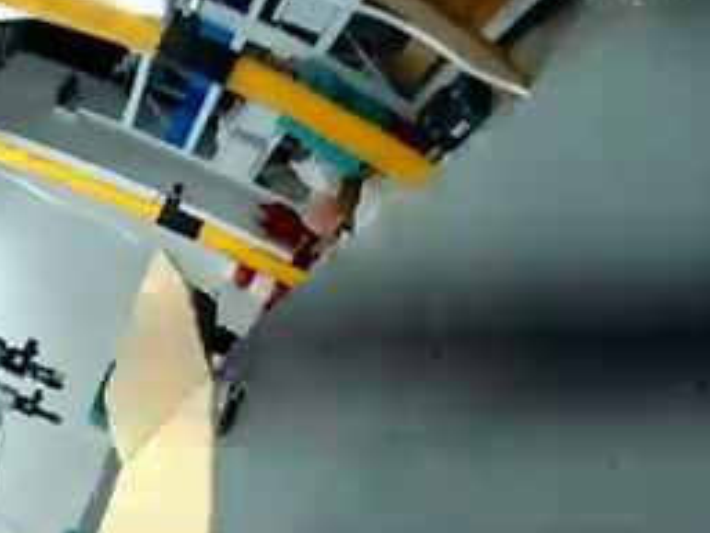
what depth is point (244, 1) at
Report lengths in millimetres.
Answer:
Point (244, 1) sits about 2553 millimetres away.
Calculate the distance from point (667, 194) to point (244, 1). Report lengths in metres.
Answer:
Just about 2.720 metres.
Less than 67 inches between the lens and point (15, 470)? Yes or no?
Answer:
No
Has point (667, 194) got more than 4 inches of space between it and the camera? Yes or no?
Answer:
Yes
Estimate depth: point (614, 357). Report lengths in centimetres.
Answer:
The camera is 19.3 centimetres from point (614, 357).
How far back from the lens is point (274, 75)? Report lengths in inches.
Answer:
It's about 22.6 inches away.
